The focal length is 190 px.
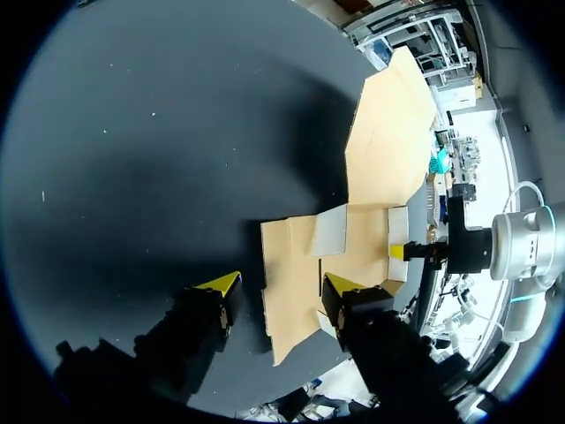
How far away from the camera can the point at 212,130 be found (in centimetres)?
12.7

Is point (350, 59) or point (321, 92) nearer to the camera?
point (321, 92)

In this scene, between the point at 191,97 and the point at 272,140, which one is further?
the point at 272,140

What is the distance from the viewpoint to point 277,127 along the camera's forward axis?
0.163 m

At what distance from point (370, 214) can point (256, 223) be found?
0.181m

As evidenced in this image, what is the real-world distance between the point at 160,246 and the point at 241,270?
6.5cm

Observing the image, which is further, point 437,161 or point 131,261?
point 437,161

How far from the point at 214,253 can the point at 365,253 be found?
0.202 metres

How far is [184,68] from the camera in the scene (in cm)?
10.9

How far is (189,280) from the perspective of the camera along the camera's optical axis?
11.3 cm

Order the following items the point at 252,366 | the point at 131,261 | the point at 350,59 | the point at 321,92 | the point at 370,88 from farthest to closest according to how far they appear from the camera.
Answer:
the point at 350,59 > the point at 321,92 > the point at 252,366 > the point at 370,88 > the point at 131,261

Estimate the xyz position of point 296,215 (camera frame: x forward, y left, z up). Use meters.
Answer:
(0.171, -0.011, -0.008)

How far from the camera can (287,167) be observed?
0.550ft

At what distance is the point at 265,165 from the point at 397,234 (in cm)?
26.3

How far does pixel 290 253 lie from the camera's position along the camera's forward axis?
163mm

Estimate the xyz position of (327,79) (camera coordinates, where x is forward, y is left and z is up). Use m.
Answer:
(0.218, -0.062, 0.185)

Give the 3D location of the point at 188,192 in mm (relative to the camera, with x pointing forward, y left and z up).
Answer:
(117, 66, 11)

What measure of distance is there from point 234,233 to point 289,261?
57mm

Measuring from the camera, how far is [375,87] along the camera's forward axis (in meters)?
0.111

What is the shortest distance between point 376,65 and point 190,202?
1.935 metres

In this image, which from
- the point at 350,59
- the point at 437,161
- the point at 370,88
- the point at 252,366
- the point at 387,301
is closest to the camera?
the point at 387,301

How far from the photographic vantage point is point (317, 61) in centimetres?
21.0

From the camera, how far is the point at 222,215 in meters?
0.131
